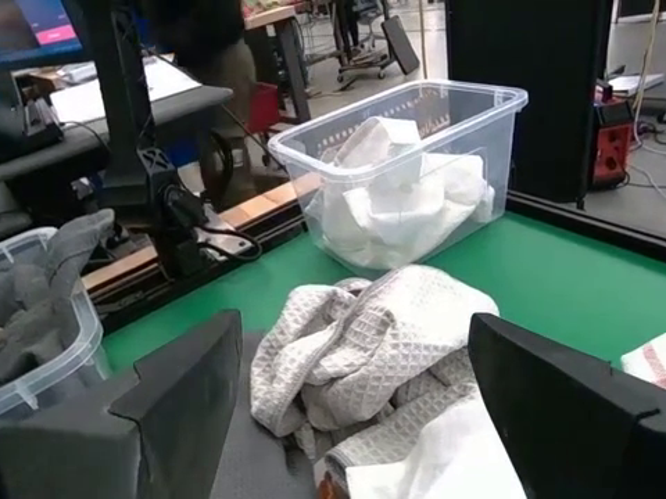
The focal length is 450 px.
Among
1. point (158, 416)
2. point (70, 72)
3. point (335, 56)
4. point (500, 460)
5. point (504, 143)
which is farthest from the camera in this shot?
point (335, 56)

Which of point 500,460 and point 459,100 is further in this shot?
point 459,100

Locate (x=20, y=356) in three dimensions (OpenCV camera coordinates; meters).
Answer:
(-0.213, 0.073, 0.295)

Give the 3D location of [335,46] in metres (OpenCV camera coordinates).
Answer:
(0.022, -2.351, 5.182)

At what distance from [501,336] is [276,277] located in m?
0.478

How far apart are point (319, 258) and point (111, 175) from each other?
26.5cm

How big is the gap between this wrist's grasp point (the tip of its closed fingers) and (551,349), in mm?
42

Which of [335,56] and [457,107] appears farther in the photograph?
[335,56]

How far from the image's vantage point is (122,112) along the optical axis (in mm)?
479

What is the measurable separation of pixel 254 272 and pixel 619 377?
0.529 metres

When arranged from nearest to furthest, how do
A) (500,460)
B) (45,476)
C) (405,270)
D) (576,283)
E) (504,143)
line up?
1. (45,476)
2. (500,460)
3. (405,270)
4. (576,283)
5. (504,143)

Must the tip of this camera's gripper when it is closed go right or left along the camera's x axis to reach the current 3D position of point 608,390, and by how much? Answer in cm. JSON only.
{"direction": "right", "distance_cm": 3.4}

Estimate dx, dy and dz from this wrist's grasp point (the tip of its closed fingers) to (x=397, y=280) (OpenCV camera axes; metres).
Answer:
(0.043, 0.005, 0.238)

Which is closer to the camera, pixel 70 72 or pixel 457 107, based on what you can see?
pixel 457 107

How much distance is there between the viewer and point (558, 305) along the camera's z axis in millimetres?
429

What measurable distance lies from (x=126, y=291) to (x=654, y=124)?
10.057 ft

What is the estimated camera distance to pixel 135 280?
59.7cm

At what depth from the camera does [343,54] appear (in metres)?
4.932

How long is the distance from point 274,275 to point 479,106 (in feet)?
1.069

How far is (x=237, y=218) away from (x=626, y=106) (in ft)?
6.442

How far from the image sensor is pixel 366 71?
15.742 ft

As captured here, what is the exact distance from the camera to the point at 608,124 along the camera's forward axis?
1982 mm

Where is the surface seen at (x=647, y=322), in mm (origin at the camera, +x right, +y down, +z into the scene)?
(270, 63, 392)

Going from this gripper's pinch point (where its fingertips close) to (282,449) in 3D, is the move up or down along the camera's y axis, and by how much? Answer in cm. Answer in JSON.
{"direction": "down", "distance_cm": 11.5}

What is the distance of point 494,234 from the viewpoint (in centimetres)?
54.6

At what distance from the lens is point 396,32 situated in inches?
174.19

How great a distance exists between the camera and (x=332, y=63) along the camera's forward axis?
5.267m
